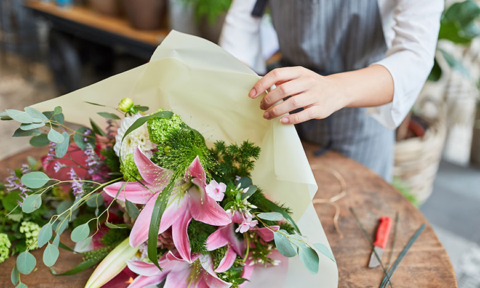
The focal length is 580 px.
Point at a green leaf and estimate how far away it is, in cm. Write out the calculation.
Pixel: (157, 219)
Opposite edges: (152, 262), (156, 113)
Span in pixels = √((156 − 152)² + (262 − 113)²) = 149 px
Actual span ≈ 21.7 cm
Depth = focal length × actual span / span in pixels = 580 × 21.7 / 149 = 84.5 cm
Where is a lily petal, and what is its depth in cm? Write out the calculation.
Pixel: (129, 192)
Opposite edges: (103, 188), (151, 195)
Span in pixels = √((151 − 103)² + (195 − 188)²) = 49 px
Actual span ≈ 7.4 cm
Depth = focal length × actual span / span in pixels = 580 × 7.4 / 49 = 87.6 cm
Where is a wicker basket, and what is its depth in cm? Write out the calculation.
Pixel: (421, 159)
Opposite edges: (410, 192), (442, 115)
Span in pixels = √((442 − 410)² + (192 − 115)²) = 83 px
Actual span ≈ 30.3 cm
Depth = focal length × actual span / span in pixels = 580 × 30.3 / 83 = 211.7 cm
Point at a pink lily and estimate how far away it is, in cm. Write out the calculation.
Pixel: (175, 205)
Opposite edges: (115, 183), (228, 223)
Span in pixels = √((228 − 115)² + (223 − 183)²) = 120 px
Actual span ≈ 18.2 cm
Depth = focal length × actual span / span in pixels = 580 × 18.2 / 120 = 88.0 cm
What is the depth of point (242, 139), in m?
0.954
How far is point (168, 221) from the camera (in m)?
0.880
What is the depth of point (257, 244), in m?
0.959
